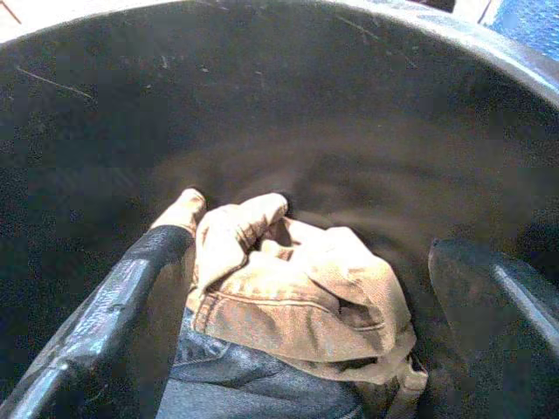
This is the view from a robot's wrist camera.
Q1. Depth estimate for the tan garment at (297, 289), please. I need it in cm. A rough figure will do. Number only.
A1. 20

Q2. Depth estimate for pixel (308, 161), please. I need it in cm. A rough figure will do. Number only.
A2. 20

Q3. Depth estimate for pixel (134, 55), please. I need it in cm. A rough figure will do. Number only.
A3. 16

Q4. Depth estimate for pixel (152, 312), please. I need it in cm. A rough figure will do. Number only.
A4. 7

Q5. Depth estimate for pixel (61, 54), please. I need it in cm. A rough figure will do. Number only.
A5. 16

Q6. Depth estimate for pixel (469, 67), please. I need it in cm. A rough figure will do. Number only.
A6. 10

